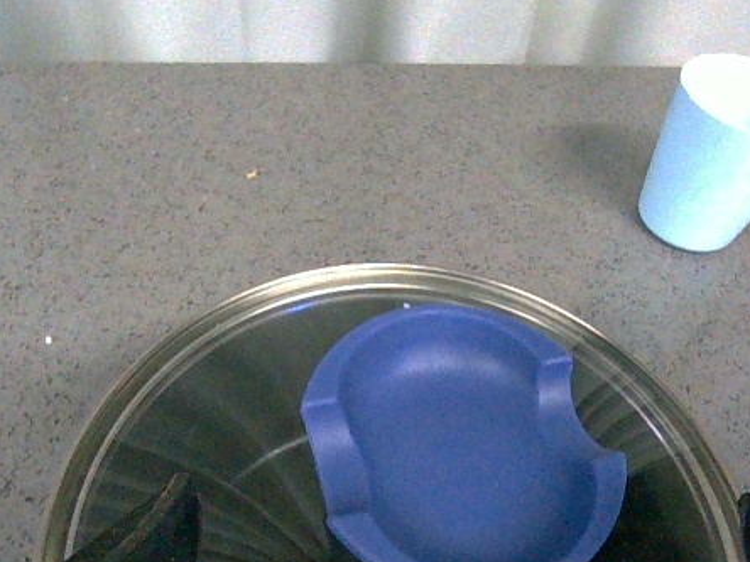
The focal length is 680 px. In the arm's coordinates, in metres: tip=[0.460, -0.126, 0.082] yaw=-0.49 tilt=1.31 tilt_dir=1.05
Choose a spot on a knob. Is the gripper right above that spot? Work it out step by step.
Knob: pixel (455, 451)
Where the gripper would land: (443, 548)
Gap right in the image ≈ 0.003 m
Gap up in the image ≈ 0.020 m
Image right, in the arm's axes = (cos(yaw), sin(yaw)) = (cos(-0.49), sin(-0.49)) = (0.882, -0.471)
Image up, in the arm's axes = (-sin(yaw), cos(yaw)) = (0.471, 0.882)
Move = gap right × image right + gap up × image up = 0.003 × (0.882, -0.471) + 0.020 × (0.471, 0.882) = (0.012, 0.016) m
New position = tip + move = (0.460, -0.126) + (0.012, 0.016) = (0.472, -0.110) m
Distance to move = √(0.012² + 0.016²) = 0.02000 m
Lined up (within 0.02 m)? 0.02000 ≥ 0.02, so no
